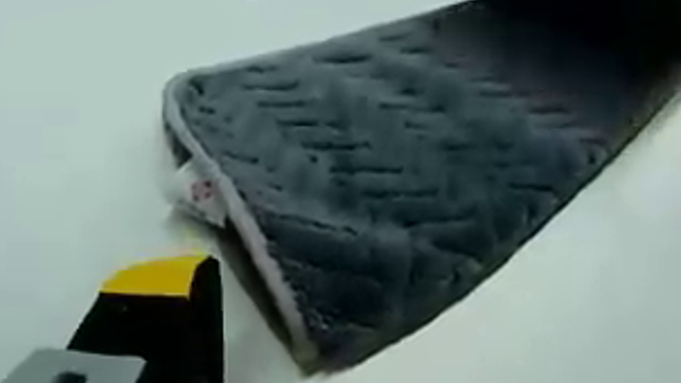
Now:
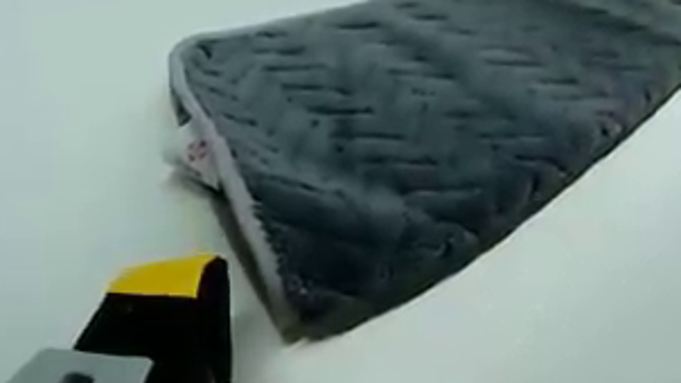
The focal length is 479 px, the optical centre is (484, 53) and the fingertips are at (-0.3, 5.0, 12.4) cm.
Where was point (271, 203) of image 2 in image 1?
[284, 242]
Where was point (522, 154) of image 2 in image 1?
[516, 182]
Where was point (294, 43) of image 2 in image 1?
[284, 79]
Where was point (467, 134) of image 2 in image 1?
[463, 164]
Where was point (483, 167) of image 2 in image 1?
[480, 197]
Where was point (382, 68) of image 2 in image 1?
[373, 102]
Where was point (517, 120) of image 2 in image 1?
[509, 149]
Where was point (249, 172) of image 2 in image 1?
[259, 211]
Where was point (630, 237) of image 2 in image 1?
[620, 262]
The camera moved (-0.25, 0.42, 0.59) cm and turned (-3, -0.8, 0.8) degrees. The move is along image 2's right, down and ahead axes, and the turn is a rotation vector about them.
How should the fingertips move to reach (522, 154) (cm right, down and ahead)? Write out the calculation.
Match in image 1: (516, 182)
Lens distortion: small
With the camera's turn undone = (516, 182) rotated by (3, 0.8, -0.8) degrees = (524, 155)
Shift in x = 524 - 522 = 2 px, too small to triangulate
Depth by eye ≈ 18.9 cm
Right of the camera = (x - centre x) * depth / focal length = (522 - 484) * 18.9 / 479 = 1.5 cm
Down from the camera = (y - centre y) * depth / focal length = (154 - 53) * 18.9 / 479 = 4.0 cm
Offset = (right, down, depth) - fingertips = (1.5, 4.0, 18.9) - (-0.3, 5.0, 12.4) = (1.8, -1.0, 6.5) cm
Between the fingers? no
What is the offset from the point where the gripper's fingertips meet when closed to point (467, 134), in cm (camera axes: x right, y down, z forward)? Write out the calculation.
Match in image 1: (463, 164)
Lens distortion: small
With the camera's turn undone = (463, 164) rotated by (3, 0.8, -0.8) degrees = (471, 138)
Shift in x = 471 - 467 = 4 px, too small to triangulate
Depth by eye ≈ 19.5 cm
Right of the camera = (x - centre x) * depth / focal length = (467 - 484) * 19.5 / 479 = -0.7 cm
Down from the camera = (y - centre y) * depth / focal length = (134 - 53) * 19.5 / 479 = 3.3 cm
Offset = (right, down, depth) - fingertips = (-0.7, 3.3, 19.5) - (-0.3, 5.0, 12.4) = (-0.4, -1.7, 7.1) cm
Between the fingers? no
